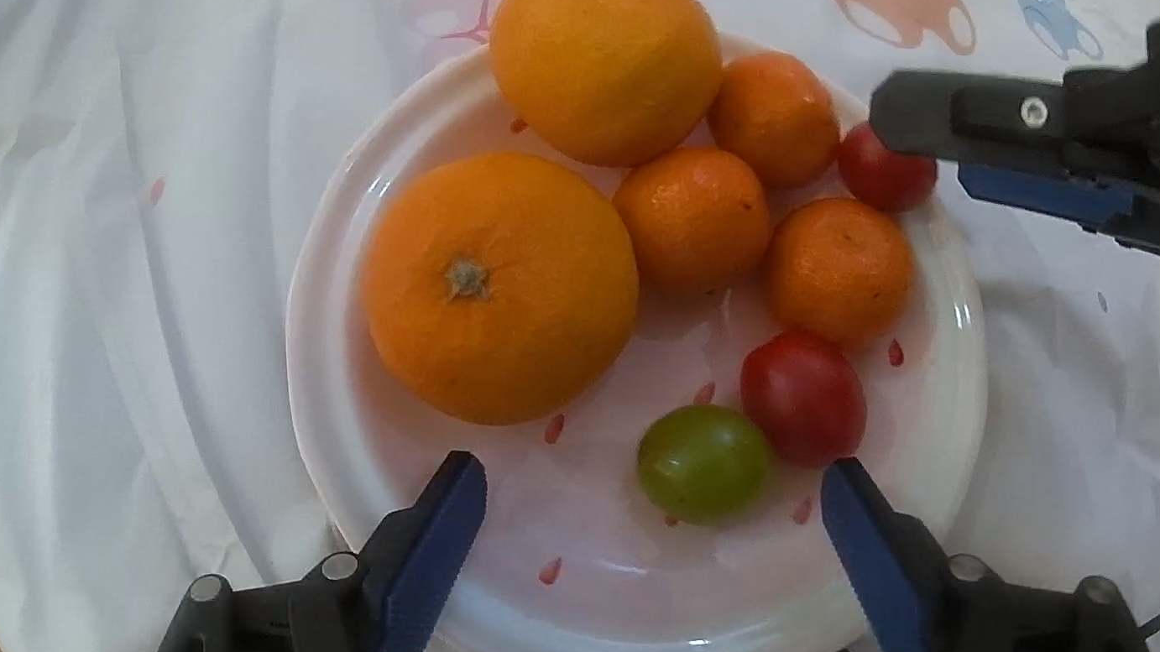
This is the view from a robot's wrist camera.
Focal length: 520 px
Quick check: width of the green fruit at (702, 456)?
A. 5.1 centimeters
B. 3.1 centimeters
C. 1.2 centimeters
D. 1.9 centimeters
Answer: B. 3.1 centimeters
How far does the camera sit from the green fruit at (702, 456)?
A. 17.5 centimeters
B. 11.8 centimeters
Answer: B. 11.8 centimeters
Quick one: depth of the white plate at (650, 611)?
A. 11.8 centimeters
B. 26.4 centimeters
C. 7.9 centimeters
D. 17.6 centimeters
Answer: A. 11.8 centimeters
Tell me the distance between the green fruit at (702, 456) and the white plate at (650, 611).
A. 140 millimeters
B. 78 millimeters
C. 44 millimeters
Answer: C. 44 millimeters
